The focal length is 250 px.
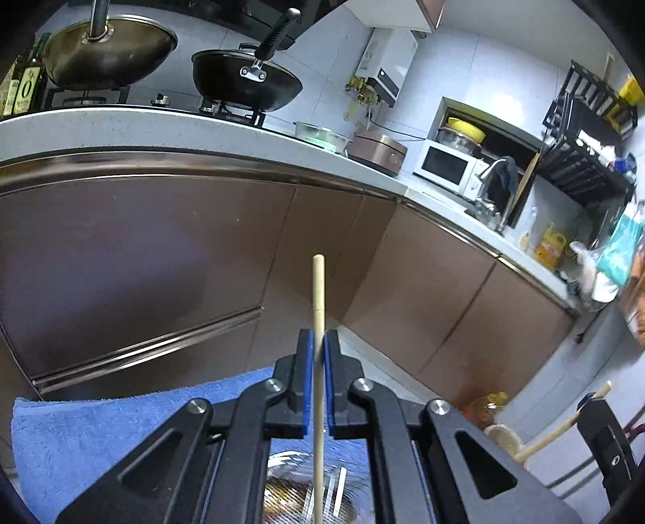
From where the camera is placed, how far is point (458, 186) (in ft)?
3.863

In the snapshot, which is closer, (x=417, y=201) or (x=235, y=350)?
(x=235, y=350)

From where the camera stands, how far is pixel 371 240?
3.007 feet

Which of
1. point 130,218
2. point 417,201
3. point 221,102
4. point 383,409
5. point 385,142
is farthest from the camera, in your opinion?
point 385,142

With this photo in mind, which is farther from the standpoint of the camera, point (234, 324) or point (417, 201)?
point (417, 201)

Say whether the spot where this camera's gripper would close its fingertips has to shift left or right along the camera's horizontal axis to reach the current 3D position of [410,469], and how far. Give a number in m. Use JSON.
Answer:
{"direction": "right", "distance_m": 0.022}

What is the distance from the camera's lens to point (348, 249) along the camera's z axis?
31.46 inches

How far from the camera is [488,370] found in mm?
776

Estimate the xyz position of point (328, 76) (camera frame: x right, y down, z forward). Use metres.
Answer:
(0.050, -0.971, 0.953)

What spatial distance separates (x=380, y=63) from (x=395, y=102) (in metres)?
0.404

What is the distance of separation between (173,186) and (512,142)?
1.780m

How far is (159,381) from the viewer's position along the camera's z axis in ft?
1.348

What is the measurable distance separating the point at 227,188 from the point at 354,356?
3.353ft

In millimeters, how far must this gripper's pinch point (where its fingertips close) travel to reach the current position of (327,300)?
776

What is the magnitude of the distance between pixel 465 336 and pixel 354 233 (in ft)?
1.984

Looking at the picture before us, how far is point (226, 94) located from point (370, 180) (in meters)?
0.447

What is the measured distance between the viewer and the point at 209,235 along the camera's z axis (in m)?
0.365

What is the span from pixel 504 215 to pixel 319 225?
101.9 cm

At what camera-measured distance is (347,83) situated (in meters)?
1.054

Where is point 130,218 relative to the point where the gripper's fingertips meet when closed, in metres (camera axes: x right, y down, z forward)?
(-0.240, -0.102, 0.111)

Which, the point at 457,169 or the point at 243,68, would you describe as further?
the point at 457,169

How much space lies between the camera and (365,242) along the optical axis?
2.865 ft

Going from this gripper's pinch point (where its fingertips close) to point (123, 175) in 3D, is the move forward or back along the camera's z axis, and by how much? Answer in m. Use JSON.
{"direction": "forward", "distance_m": 0.076}

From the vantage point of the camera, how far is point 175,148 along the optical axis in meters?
0.241

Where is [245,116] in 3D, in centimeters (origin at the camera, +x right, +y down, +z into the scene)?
(-20.0, -42.2, 56.0)

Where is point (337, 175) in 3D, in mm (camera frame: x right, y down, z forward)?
(42, -212, 517)

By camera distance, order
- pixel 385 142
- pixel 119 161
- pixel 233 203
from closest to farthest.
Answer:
pixel 119 161, pixel 233 203, pixel 385 142
